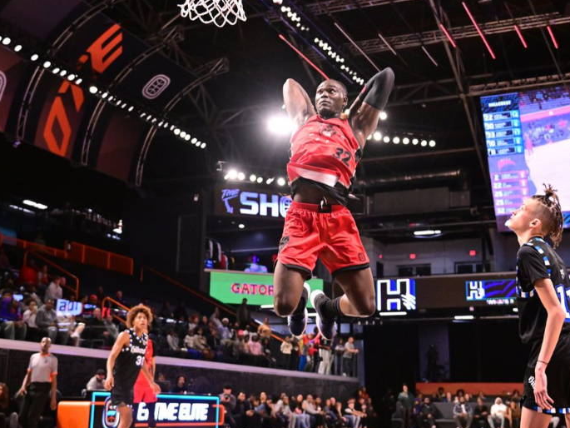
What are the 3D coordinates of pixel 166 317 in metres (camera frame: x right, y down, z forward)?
(-3.19, 2.78, 19.58)

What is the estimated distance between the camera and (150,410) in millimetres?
10311

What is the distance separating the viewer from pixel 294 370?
67.9 feet

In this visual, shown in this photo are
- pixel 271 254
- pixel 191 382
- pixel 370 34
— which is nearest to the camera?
pixel 191 382

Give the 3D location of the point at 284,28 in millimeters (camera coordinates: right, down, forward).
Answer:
(-23, -4798, 18975)

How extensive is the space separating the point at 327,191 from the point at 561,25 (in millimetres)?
16788

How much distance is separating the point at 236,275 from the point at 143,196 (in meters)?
4.43

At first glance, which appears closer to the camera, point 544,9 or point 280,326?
point 544,9

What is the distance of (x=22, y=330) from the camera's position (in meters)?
12.6

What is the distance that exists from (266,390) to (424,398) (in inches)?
285

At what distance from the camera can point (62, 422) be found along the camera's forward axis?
11.9 m

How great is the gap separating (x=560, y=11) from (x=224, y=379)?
11095mm

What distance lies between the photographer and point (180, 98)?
21.2 meters

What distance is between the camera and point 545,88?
64.5 ft

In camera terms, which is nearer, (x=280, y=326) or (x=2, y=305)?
(x=2, y=305)

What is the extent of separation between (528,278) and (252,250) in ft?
87.2

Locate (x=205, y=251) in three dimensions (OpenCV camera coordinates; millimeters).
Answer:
(-2879, 1348, 26618)

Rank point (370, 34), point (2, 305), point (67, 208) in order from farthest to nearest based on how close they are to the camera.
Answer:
point (67, 208) > point (370, 34) > point (2, 305)

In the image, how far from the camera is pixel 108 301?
19.2 meters

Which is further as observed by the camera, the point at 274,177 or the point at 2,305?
the point at 274,177

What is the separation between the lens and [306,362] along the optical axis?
21.5 meters

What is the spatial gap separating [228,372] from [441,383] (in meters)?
11.3

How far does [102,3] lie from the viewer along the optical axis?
54.9ft
